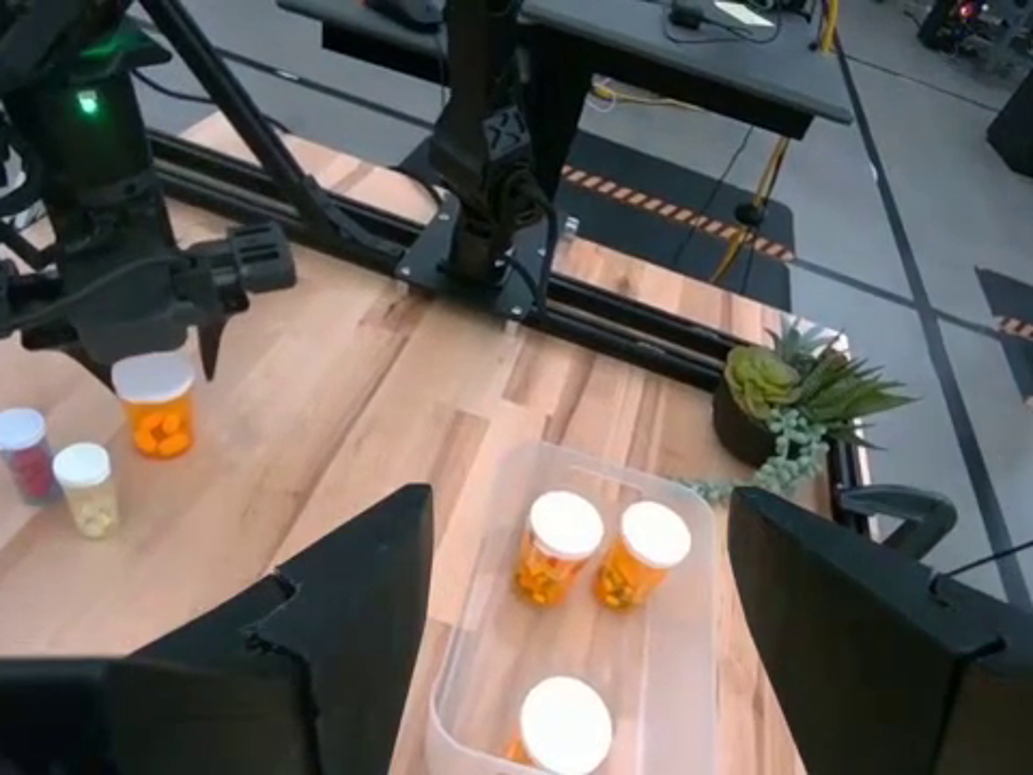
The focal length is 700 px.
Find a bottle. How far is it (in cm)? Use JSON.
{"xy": [564, 528], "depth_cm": 41.7}
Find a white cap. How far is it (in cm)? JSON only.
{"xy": [564, 717], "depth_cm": 33.9}
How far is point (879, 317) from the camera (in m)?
2.512
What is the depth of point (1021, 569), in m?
1.793
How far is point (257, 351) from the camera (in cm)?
55.2
